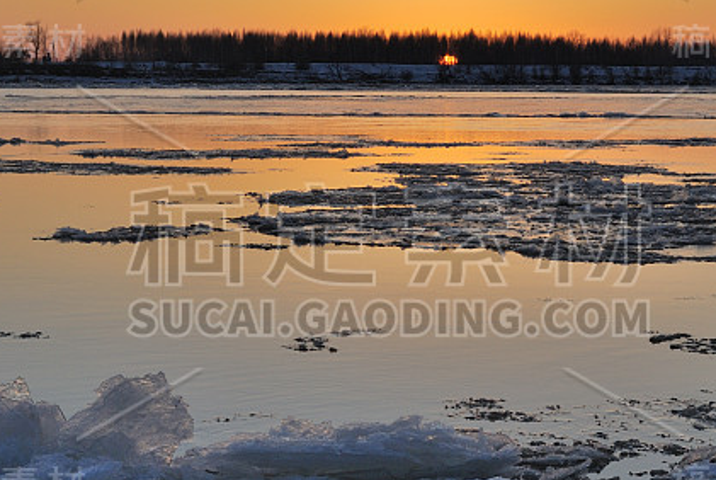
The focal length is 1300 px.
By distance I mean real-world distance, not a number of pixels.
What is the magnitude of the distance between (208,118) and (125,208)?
1876 centimetres

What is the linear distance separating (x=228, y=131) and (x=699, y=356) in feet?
67.1

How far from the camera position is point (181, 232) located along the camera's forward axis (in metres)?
12.2

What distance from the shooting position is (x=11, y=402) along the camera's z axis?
5095 mm

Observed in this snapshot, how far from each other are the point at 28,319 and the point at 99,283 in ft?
4.36

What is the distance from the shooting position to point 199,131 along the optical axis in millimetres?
26906

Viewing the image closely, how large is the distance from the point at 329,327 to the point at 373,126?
881 inches

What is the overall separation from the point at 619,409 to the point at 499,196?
9039 mm

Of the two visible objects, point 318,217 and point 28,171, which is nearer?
point 318,217

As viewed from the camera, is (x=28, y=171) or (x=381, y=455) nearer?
(x=381, y=455)

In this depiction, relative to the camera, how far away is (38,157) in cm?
2015

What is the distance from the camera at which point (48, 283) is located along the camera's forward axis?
939cm

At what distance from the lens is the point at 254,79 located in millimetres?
67892

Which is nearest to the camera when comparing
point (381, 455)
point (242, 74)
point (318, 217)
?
point (381, 455)

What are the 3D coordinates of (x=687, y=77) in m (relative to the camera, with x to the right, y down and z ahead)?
(19.17, -9.44, 75.32)

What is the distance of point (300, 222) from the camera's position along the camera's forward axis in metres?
12.8

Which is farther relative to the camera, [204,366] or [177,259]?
[177,259]

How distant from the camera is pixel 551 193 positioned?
50.9 feet

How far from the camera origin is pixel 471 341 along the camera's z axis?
7.84 meters

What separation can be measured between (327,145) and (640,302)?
48.0 ft

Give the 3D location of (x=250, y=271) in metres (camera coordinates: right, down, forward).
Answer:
(-0.83, 0.25, 10.14)

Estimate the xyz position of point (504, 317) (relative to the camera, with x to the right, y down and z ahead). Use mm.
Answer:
(960, 508, 8499)

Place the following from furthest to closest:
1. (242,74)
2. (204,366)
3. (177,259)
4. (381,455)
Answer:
(242,74)
(177,259)
(204,366)
(381,455)
